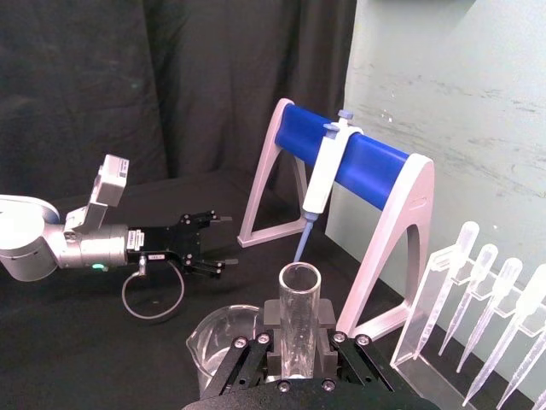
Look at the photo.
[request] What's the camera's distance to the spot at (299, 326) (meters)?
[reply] ~0.139m
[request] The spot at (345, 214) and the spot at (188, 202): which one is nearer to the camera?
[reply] the spot at (188, 202)
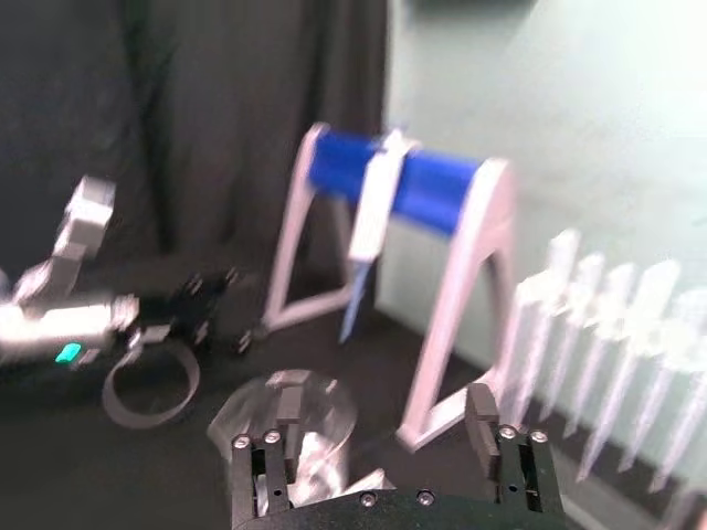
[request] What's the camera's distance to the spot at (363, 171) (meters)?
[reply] ~0.492m
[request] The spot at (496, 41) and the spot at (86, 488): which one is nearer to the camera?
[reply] the spot at (86, 488)
